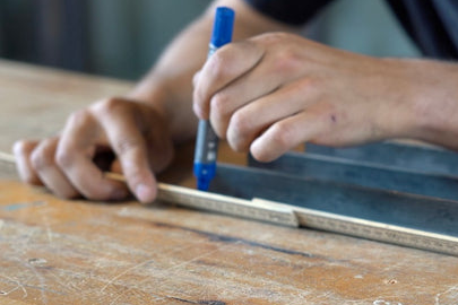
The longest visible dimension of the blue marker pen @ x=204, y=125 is 14 centimeters.
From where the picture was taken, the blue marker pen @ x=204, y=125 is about 94 centimeters away.
